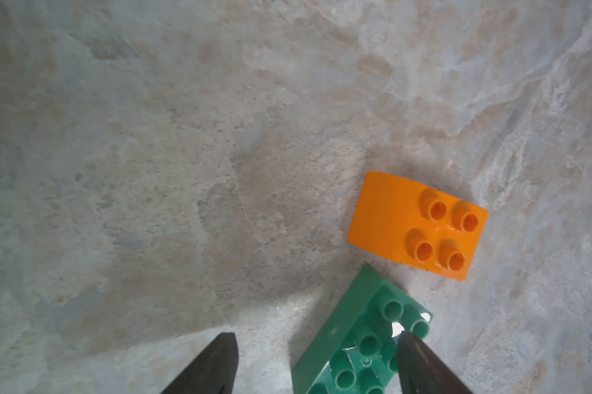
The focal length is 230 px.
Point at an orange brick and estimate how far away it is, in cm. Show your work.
Pixel: (412, 224)
Opposite edges: (357, 204), (476, 247)
Apparent size = sqrt((476 - 357)^2 + (247 - 204)^2) = 127 px
True size: about 5.4 cm
Depth = focal length * true size / apparent size = 230 * 5.4 / 127 = 9.8 cm
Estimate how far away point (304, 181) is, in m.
0.096
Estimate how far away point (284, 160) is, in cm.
9.3
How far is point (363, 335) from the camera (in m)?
0.091
